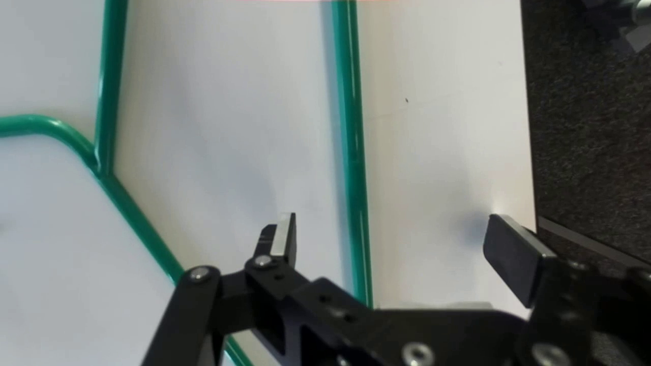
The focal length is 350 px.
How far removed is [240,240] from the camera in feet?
0.566

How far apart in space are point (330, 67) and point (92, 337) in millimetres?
205

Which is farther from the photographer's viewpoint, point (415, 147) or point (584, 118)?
point (584, 118)

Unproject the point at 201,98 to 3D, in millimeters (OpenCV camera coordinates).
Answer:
(-52, -36, 151)

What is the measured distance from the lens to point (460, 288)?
16.8cm

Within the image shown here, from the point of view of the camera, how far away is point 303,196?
0.161 m

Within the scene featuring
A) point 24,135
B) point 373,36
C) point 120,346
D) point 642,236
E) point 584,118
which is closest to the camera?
point 373,36

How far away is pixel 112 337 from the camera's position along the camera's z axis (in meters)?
0.203

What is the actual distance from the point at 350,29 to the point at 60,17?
12.2 centimetres

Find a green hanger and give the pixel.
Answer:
[353, 152]

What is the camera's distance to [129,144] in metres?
0.162

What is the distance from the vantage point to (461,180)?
15.1cm

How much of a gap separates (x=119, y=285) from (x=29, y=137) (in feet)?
0.283

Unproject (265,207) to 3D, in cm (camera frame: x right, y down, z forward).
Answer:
(-2.6, 1.2, 16.5)

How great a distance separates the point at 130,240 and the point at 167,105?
0.075 meters

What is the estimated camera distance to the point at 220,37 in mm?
142

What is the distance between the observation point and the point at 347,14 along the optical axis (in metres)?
0.130

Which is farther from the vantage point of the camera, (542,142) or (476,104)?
(542,142)
